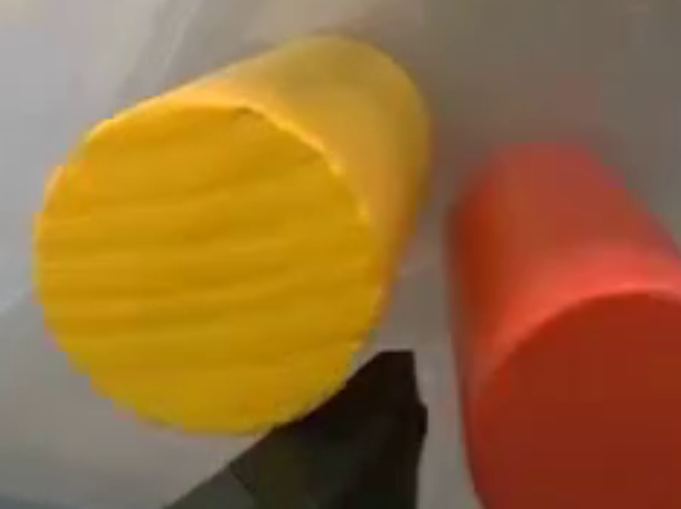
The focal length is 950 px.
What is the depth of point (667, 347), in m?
0.075
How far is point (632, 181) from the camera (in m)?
0.143
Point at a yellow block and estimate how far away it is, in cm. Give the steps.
Location: (225, 219)
Edge pixels: (183, 88), (314, 406)
Size in the image = √((314 − 183)² + (406 − 88)²) = 344 px
True size ≈ 2.6 cm
Depth = focal length × true size ÷ size in the image = 950 × 2.6 ÷ 344 = 7.2 cm
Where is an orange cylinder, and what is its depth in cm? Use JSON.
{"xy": [627, 402], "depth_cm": 7.7}
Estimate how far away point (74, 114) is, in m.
0.139
